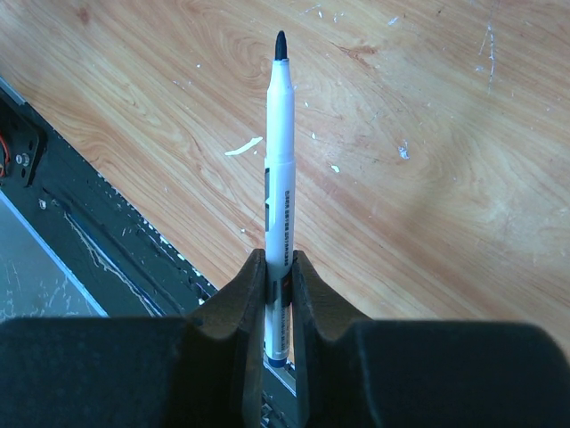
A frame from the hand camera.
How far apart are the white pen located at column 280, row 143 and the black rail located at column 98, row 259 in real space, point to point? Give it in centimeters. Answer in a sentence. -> The 3D distance between the white pen located at column 280, row 143 and the black rail located at column 98, row 259 comes to 30.6 centimeters.
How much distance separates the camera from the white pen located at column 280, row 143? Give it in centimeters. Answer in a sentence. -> The depth of the white pen located at column 280, row 143 is 10.5 centimeters.
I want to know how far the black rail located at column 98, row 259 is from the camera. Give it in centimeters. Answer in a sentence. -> The camera is separated from the black rail located at column 98, row 259 by 34.1 centimeters.
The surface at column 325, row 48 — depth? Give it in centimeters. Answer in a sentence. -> The surface at column 325, row 48 is at a depth of 21.6 centimeters.
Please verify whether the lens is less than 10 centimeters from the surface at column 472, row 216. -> No
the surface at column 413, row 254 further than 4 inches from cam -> Yes
